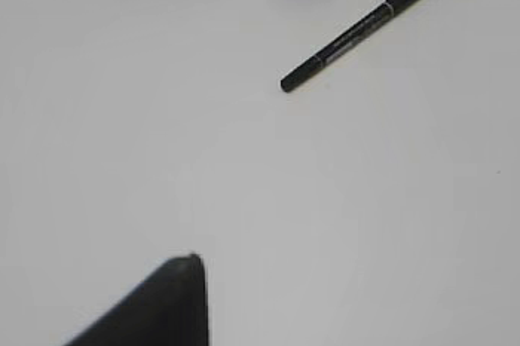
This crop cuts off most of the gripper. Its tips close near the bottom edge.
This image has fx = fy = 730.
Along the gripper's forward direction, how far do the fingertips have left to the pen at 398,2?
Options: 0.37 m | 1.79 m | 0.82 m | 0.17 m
0.37 m
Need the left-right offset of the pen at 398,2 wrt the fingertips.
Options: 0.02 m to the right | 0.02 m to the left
0.02 m to the right
